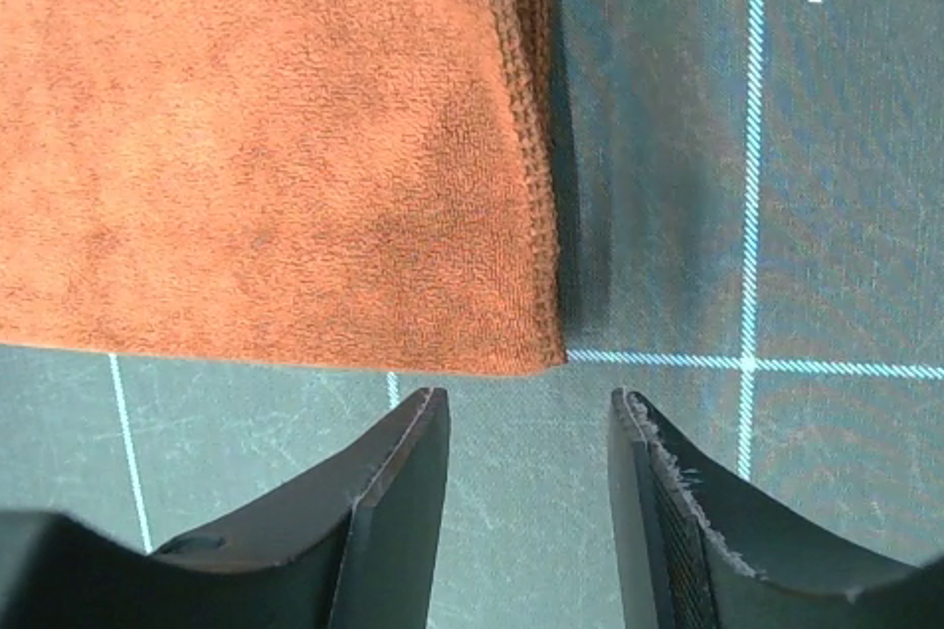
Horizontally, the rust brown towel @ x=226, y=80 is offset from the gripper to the left.
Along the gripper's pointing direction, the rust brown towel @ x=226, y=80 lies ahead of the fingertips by 10.3 cm.
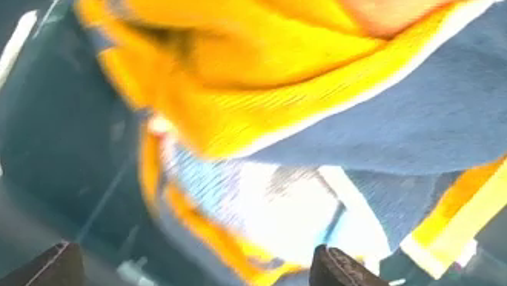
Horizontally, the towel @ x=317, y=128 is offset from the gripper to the right.
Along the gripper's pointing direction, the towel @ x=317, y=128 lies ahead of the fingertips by 8.3 cm.
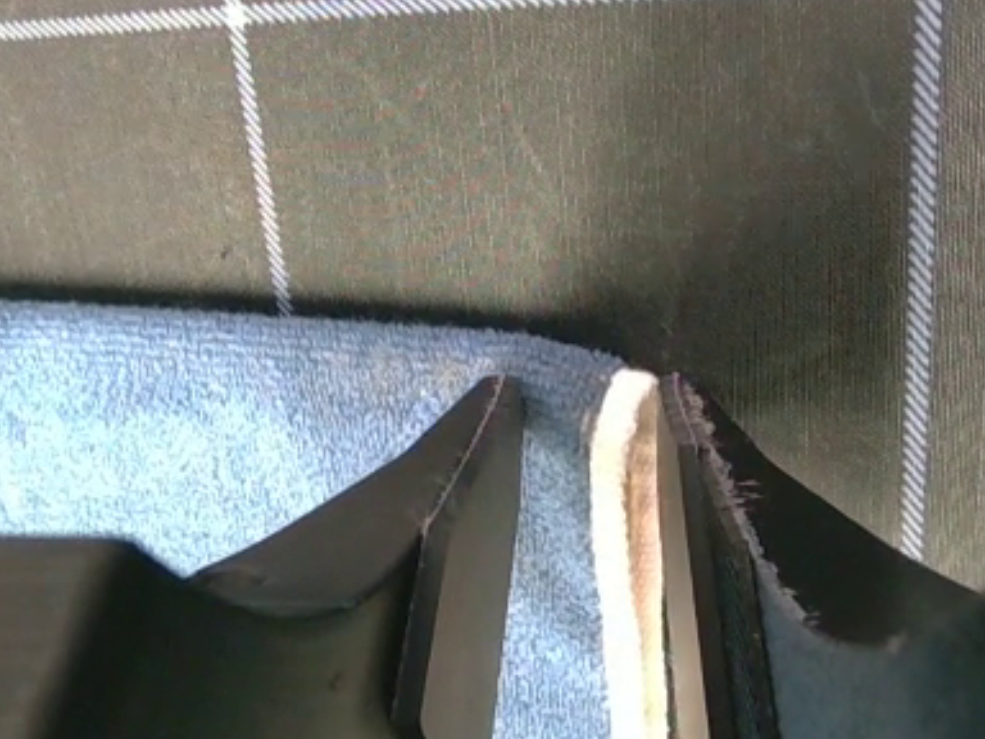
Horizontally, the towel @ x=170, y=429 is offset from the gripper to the left.
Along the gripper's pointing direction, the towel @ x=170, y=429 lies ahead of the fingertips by 1.5 cm.
